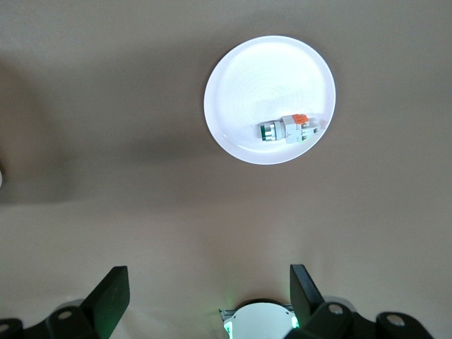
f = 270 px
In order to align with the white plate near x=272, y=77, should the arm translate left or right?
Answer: Right
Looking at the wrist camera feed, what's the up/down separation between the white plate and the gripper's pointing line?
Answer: 163 millimetres up
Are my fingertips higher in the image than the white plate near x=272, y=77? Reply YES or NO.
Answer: NO
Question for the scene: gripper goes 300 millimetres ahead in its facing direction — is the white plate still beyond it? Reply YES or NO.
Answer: NO
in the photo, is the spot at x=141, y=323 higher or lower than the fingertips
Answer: Lower
